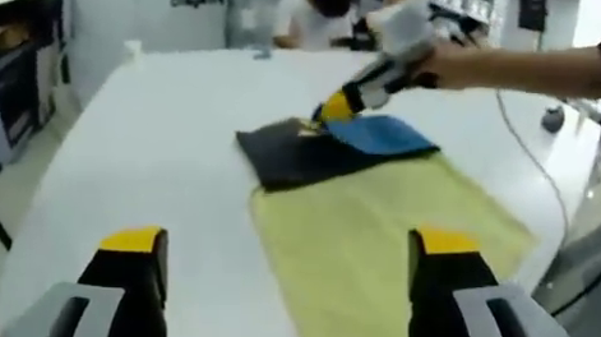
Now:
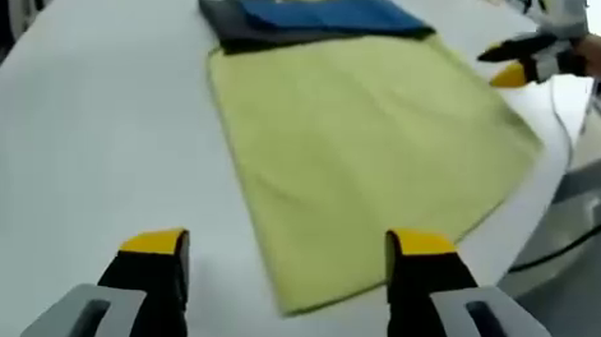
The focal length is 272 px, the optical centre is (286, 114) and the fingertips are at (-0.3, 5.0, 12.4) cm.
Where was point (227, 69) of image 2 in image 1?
[269, 208]
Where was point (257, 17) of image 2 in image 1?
[288, 153]
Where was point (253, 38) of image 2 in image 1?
[288, 179]
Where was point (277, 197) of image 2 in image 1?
[314, 309]
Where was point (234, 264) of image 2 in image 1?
out of view
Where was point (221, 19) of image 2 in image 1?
[258, 156]
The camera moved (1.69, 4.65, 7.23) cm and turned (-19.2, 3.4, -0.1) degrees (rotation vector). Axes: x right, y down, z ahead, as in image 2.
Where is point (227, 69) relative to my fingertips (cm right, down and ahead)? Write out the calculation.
In image 1: (269, 208)
Lens distortion: too large to triangulate
Depth by eye ≈ 25.8 cm
Right of the camera = (x - centre x) * depth / focal length = (227 - 286) * 25.8 / 272 = -5.6 cm
Down from the camera = (y - centre y) * depth / focal length = (69 - 114) * 25.8 / 272 = -4.3 cm
Offset = (right, down, depth) - fingertips = (-5.6, -4.3, 25.8) - (-0.3, 5.0, 12.4) = (-5.3, -9.3, 13.4) cm
Between the fingers? no
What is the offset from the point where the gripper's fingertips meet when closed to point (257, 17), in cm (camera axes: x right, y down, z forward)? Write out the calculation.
In image 1: (288, 153)
Lens distortion: too large to triangulate
Depth by eye ≈ 32.5 cm
Right of the camera ≈ -3.7 cm
Down from the camera ≈ -12.2 cm
Offset = (right, down, depth) - fingertips = (-3.7, -12.2, 32.5) - (-0.3, 5.0, 12.4) = (-3.4, -17.2, 20.1) cm
Between the fingers? no
